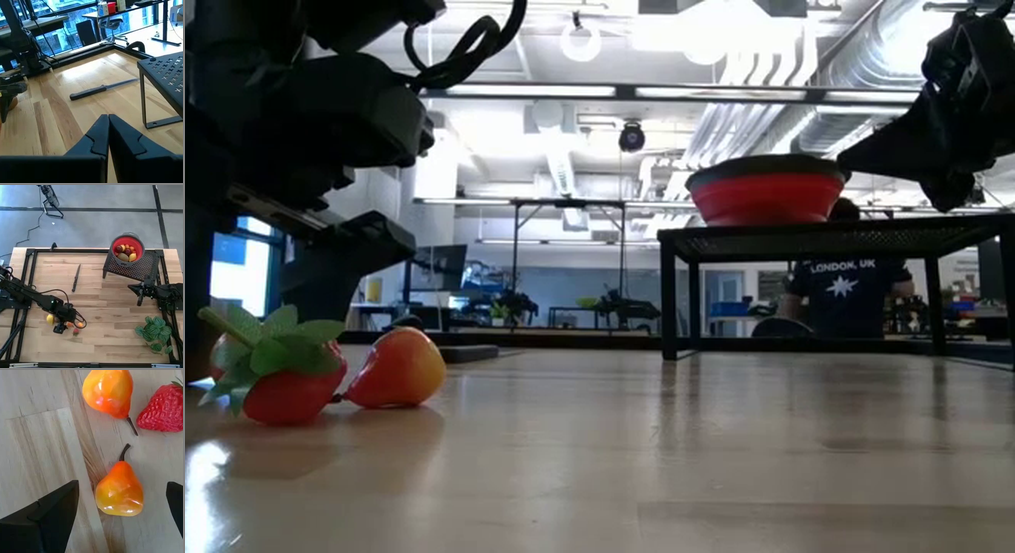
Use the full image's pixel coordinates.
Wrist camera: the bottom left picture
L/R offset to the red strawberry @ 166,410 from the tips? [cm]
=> Close to 2.6 centimetres right.
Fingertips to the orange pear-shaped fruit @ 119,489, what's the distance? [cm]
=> Roughly 1.4 centimetres.
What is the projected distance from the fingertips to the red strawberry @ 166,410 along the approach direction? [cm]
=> Roughly 1.1 centimetres ahead of the tips.
